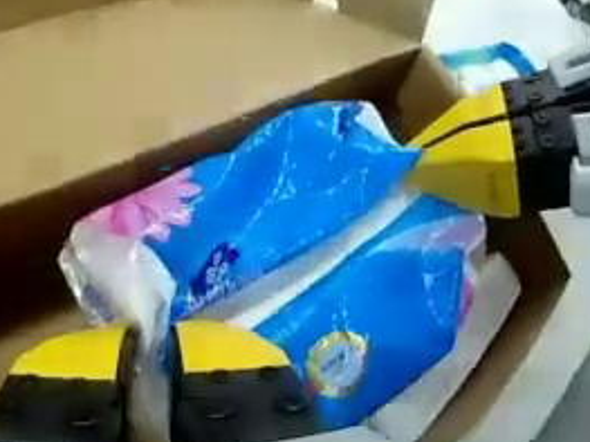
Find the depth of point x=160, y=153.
15.3cm.

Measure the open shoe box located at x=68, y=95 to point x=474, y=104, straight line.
16.1cm.

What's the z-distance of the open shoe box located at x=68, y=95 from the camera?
16.7cm.

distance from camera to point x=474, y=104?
17.0cm.

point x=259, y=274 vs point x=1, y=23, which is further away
Point x=1, y=23.

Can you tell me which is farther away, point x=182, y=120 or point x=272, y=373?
Point x=182, y=120.

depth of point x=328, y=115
16.2cm.

